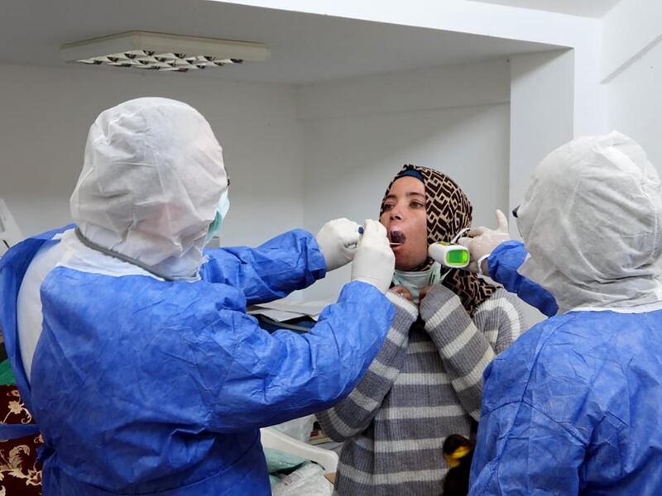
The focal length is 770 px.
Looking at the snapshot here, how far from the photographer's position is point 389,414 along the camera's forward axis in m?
1.27

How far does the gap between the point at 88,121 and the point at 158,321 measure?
1.24m

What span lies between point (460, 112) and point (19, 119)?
3.66 feet

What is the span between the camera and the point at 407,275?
1.41 m

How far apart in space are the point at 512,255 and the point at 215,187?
54 cm

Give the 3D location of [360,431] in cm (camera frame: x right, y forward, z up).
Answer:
(5, 129, -31)

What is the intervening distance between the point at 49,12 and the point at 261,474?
844mm

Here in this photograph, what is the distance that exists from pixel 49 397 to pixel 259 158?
1.44 metres

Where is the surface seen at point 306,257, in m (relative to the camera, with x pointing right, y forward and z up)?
(-0.04, 1.36, -0.02)

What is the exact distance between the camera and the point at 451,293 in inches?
52.0

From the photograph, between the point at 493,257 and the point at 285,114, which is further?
the point at 285,114

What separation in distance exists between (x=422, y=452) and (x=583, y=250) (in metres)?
0.49

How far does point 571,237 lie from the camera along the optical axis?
3.12ft

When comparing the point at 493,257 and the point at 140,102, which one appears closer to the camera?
the point at 140,102

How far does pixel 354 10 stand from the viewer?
1.37m

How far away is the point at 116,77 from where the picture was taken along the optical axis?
81.0 inches

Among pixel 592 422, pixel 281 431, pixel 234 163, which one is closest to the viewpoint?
pixel 592 422

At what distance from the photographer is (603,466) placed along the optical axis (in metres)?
0.88

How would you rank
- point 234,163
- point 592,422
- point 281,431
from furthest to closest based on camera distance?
point 234,163 → point 281,431 → point 592,422

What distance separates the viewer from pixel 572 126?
1708 mm

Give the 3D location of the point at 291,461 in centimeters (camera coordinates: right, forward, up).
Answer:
(-8, 161, -45)

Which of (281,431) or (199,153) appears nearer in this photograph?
(199,153)

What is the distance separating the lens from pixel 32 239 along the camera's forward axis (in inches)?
45.2
